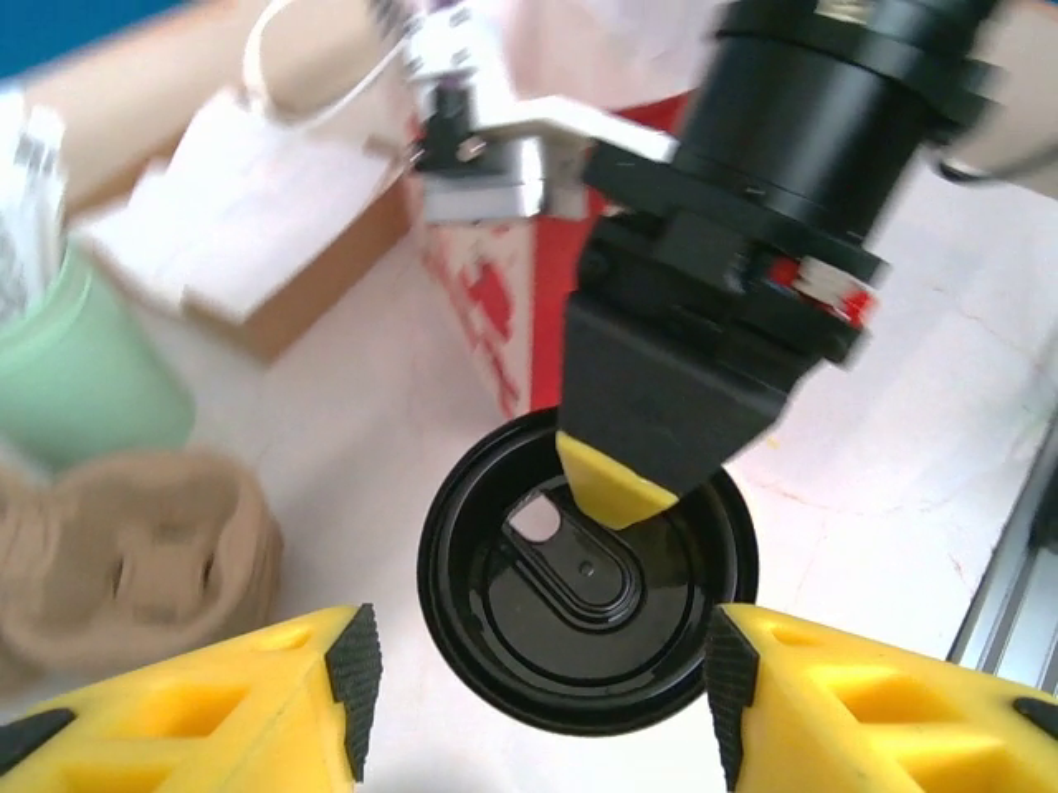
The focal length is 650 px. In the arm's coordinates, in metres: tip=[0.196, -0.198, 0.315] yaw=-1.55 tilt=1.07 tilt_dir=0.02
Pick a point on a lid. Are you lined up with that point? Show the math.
Lid: pixel (587, 575)
Where the gripper would land if lowered straight down: (542, 725)
Offset right in the picture ≈ 0.013 m
Offset up in the picture ≈ 0.041 m
Picture right, in the arm's axes = (cos(yaw), sin(yaw)) = (cos(-1.55), sin(-1.55)) = (0.021, -1.000)
Picture up, in the arm's axes = (-sin(yaw), cos(yaw)) = (1.000, 0.021)
Move = offset right · picture right + offset up · picture up = 0.013 · (0.021, -1.000) + 0.041 · (1.000, 0.021) = (0.041, -0.012) m
Target = tip + move = (0.196, -0.198) + (0.041, -0.012) = (0.237, -0.210) m
Distance to move = √(0.041² + (-0.012)²) = 0.043 m
Lined up (within 0.02 m)? 0.043 ≥ 0.02, so no
